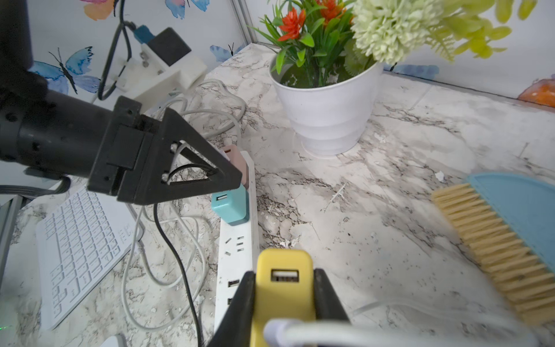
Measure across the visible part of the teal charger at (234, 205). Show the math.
True size ≈ 4.0 cm
Edge pixels: (215, 212), (248, 201)
Size in the image = √((248 − 215)² + (212 − 201)²) = 35 px
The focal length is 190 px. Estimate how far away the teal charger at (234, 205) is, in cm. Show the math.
Distance from the camera = focal length × true size ÷ size in the image = 190 × 4.0 ÷ 35 = 21.7 cm
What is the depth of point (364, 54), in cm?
18.4
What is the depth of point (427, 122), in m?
0.269
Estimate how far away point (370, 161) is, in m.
0.260
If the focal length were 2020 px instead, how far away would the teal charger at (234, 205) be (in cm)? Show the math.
Distance from the camera = focal length × true size ÷ size in the image = 2020 × 4.0 ÷ 35 = 230.9 cm
